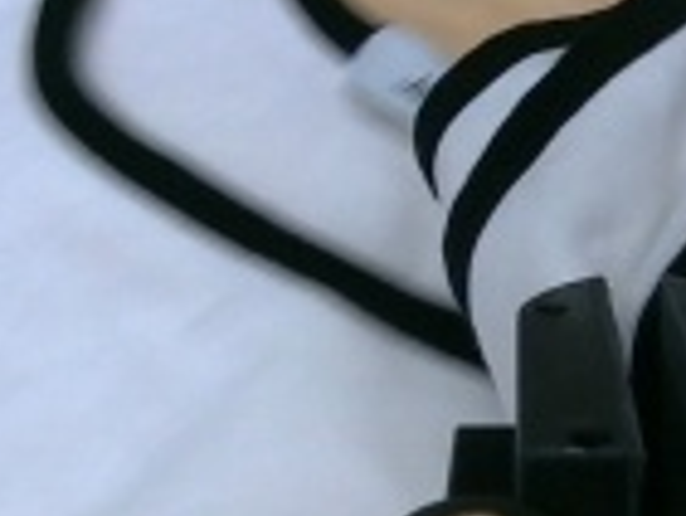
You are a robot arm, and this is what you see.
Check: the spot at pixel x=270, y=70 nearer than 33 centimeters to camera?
yes
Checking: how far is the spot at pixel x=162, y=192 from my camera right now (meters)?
0.188 meters
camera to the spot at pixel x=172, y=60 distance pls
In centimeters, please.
20.8 centimeters
